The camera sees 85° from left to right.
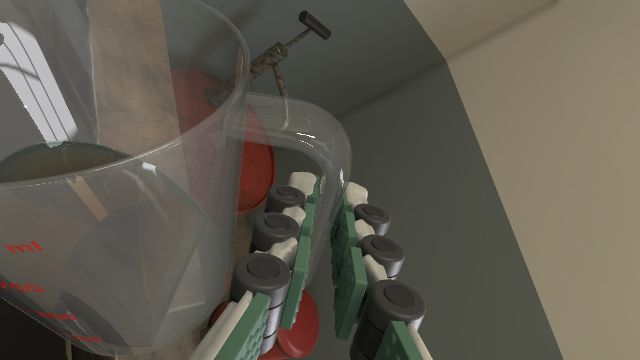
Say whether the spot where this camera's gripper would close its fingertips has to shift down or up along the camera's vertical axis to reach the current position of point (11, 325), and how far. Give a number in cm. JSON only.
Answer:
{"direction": "down", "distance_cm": 8.7}

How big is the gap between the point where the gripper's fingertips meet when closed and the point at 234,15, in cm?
81.6

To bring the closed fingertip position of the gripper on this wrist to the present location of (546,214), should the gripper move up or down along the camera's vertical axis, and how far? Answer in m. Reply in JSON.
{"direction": "down", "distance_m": 0.089}

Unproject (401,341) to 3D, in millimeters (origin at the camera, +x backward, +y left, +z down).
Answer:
(-80, -18, 37)

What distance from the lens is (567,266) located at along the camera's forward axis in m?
1.023

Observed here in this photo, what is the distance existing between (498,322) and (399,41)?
0.936 meters

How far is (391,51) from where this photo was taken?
113.4 centimetres

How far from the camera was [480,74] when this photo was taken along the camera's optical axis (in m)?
1.201

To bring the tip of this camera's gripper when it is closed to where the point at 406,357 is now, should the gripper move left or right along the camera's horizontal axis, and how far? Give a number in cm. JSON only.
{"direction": "right", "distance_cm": 1.7}

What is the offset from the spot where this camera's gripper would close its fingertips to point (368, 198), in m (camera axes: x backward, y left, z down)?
(-1.248, -0.191, 0.058)

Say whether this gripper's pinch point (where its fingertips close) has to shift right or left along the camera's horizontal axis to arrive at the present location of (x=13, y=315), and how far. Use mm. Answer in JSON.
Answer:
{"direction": "left", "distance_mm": 222}

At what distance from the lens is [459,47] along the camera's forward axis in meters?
1.213

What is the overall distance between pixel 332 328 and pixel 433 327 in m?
0.419

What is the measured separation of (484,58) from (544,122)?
294mm

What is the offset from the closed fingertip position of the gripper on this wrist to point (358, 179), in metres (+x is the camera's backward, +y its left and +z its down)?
(-1.281, -0.155, -0.018)

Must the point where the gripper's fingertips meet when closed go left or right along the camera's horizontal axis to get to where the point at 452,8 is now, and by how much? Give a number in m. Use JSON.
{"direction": "right", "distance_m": 0.376}

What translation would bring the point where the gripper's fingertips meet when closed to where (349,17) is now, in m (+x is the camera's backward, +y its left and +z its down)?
(-0.783, -0.077, -0.447)

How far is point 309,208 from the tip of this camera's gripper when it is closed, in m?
0.021

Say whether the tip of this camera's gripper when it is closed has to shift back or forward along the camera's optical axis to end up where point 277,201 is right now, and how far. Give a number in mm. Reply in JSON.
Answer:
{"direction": "back", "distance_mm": 20}

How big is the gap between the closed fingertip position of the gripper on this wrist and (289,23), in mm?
861
